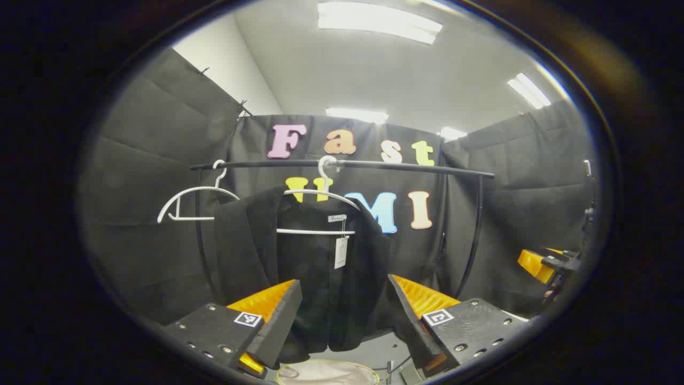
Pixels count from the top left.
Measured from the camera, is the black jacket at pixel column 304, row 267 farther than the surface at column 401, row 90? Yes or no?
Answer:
no
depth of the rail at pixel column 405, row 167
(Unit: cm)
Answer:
40.5 centimeters
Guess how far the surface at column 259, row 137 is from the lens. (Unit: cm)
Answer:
122.5 centimeters
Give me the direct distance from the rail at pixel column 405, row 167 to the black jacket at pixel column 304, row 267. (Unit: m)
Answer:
0.381 meters
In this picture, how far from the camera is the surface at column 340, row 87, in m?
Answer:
2.524 meters
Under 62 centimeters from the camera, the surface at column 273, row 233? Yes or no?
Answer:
yes
